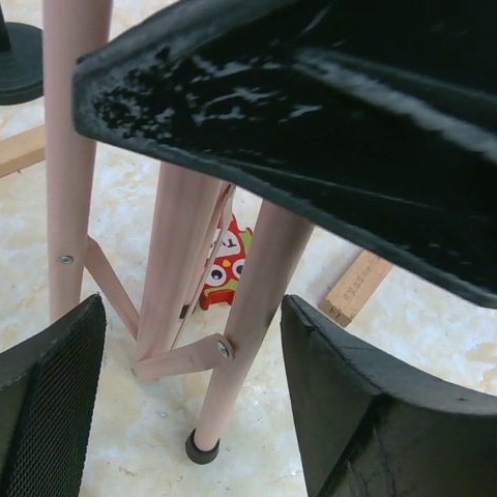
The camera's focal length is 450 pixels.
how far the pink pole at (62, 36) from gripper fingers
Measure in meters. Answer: 0.089
